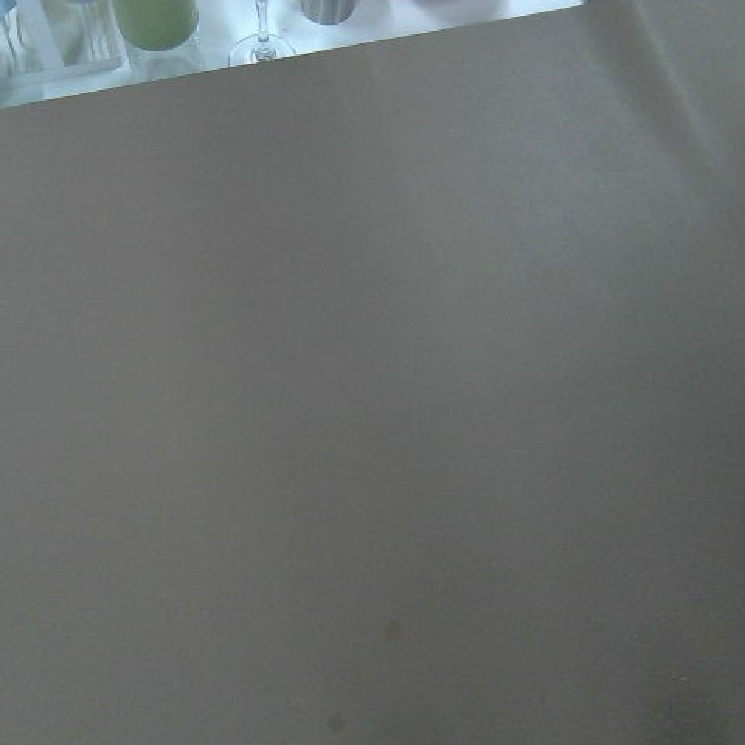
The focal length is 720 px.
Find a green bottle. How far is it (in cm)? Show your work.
Position in the image: (154, 24)
Edge pixels: (120, 25), (196, 25)
Span in the image = 196 − 120 = 76 px
Real span ≈ 6.5 cm
Depth = focal length × real span / span in the image = 720 × 6.5 / 76 = 61.6 cm
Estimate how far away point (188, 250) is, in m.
0.550
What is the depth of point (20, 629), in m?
0.466
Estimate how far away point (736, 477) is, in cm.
49.7
